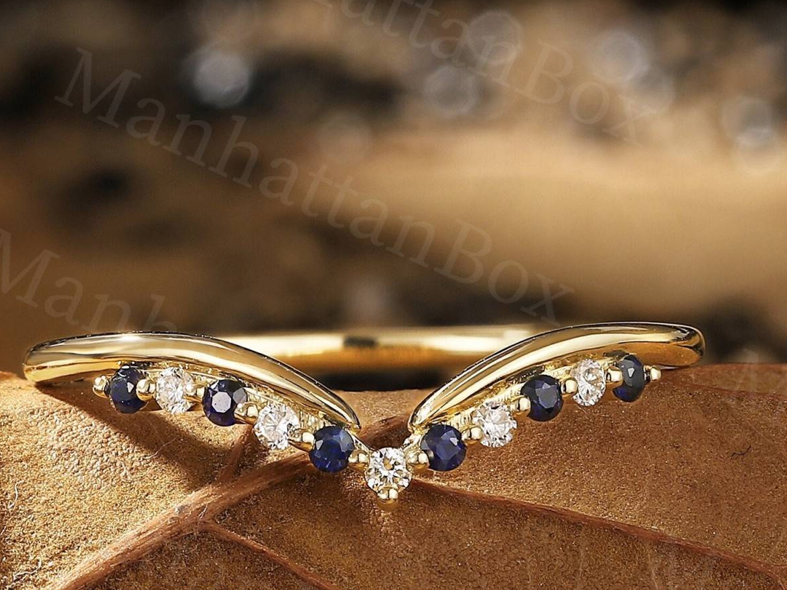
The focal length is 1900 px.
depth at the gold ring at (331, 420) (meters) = 0.051
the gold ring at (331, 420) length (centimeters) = 1.9
